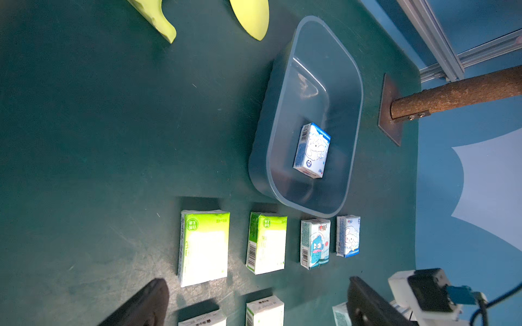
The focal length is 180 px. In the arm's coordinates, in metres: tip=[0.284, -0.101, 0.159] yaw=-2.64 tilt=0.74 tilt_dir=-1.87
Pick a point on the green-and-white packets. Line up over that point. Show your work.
Green-and-white packets: at (203, 248)
Going straight down, the gripper lands at: (196, 226)
Offset right in the image ≈ 0.007 m
Offset up in the image ≈ -0.023 m
Image right, in the arm's axes = (cos(yaw), sin(yaw)) = (cos(-2.64), sin(-2.64)) = (-0.877, -0.481)
Image up, in the arm's axes = (-sin(yaw), cos(yaw)) = (0.481, -0.877)
Move = offset right · image right + offset up · image up = 0.007 · (-0.877, -0.481) + (-0.023) · (0.481, -0.877) = (-0.017, 0.017) m
Target = tip + move = (0.284, -0.101) + (-0.017, 0.017) = (0.267, -0.084) m
Length of the move = √((-0.017)² + 0.017²) = 0.024 m
Lined up before moving (within 0.02 m)? 0.024 ≥ 0.02, so no
